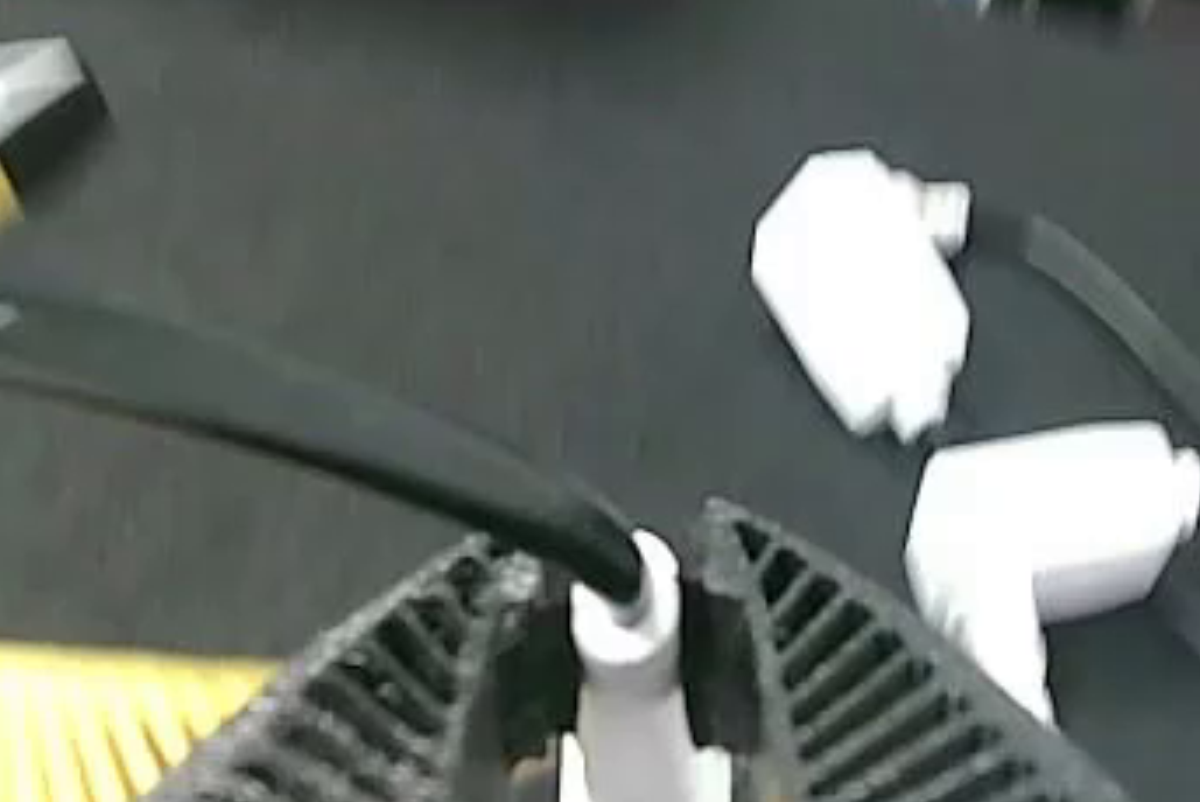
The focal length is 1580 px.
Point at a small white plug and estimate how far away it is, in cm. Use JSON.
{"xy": [858, 239], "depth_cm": 33.7}
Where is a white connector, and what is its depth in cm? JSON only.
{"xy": [638, 782], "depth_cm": 13.4}
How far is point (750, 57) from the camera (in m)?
0.401
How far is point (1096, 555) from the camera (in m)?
0.300
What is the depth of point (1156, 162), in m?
0.385
